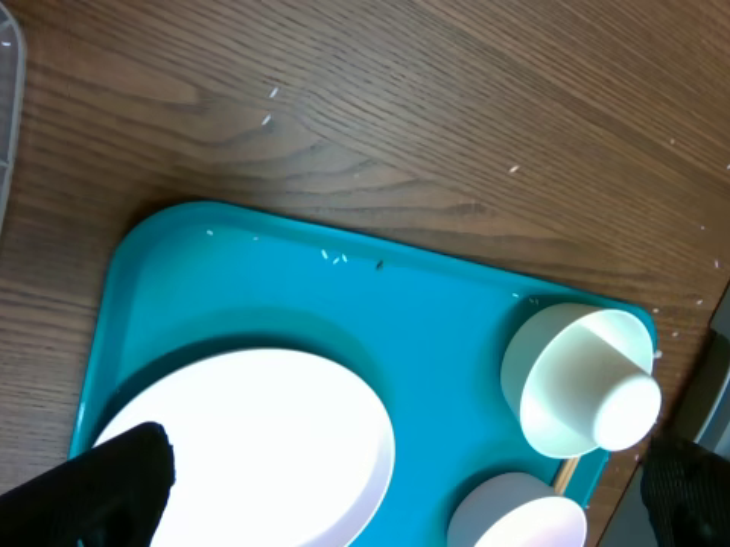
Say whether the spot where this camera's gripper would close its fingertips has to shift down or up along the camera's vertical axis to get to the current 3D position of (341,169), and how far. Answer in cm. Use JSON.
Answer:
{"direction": "up", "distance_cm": 9.6}

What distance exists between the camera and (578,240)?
366 millimetres

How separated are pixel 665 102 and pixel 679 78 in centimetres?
2.0

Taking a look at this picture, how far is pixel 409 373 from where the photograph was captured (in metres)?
0.350

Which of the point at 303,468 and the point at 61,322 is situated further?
the point at 303,468

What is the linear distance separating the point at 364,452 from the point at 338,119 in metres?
0.222

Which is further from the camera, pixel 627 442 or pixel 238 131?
pixel 627 442

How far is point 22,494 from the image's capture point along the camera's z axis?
0.068 metres

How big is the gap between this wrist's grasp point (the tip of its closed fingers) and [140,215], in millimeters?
225

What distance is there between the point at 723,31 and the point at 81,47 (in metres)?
0.425

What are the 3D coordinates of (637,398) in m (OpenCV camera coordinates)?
(0.179, 0.083, 0.308)

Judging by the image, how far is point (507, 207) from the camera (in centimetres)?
33.7

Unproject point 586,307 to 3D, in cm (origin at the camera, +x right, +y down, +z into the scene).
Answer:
(16.2, 2.5, 34.9)

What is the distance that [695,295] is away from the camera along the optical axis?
42.5 cm

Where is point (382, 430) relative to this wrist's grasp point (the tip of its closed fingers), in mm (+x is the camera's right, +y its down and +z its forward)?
(5, 73, 242)

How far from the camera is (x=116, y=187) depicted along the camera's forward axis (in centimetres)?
26.4

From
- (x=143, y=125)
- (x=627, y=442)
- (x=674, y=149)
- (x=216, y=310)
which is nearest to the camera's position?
(x=143, y=125)

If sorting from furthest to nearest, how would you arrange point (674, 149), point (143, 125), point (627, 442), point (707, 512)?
point (674, 149) → point (627, 442) → point (143, 125) → point (707, 512)

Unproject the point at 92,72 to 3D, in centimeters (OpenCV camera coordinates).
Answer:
(-12.9, -9.6, 24.6)

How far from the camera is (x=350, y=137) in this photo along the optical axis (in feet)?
0.956

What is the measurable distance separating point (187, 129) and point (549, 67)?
0.229 m

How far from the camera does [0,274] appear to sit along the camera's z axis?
0.260 metres

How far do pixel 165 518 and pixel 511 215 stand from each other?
0.981ft

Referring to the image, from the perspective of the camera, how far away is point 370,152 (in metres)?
0.297

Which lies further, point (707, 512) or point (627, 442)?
point (627, 442)

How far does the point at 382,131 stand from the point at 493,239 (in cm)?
11.0

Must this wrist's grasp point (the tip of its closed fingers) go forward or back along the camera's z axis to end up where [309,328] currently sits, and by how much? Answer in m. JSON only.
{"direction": "forward", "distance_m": 0.221}
